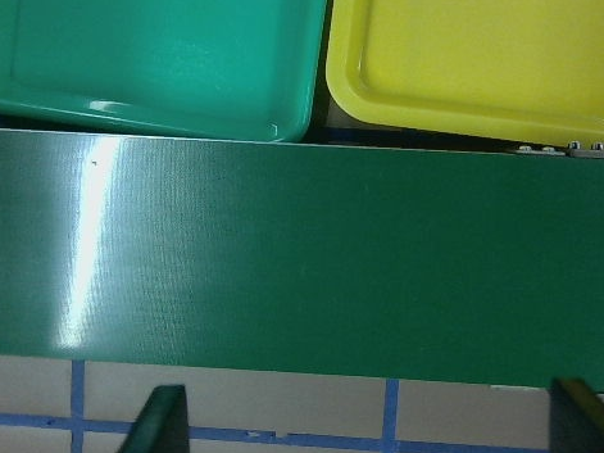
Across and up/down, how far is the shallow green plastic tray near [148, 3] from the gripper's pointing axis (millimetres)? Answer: left 141 millimetres, then up 156 millimetres
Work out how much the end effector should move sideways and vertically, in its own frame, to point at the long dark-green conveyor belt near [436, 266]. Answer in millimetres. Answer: right 61 millimetres, then down 21 millimetres
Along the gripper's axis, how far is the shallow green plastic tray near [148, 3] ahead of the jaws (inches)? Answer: 11.8 inches
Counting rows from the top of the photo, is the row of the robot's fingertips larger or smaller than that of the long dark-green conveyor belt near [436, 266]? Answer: larger
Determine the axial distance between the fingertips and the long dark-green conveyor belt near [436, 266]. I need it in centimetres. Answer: 21.8 centimetres
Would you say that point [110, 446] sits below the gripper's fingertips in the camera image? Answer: yes
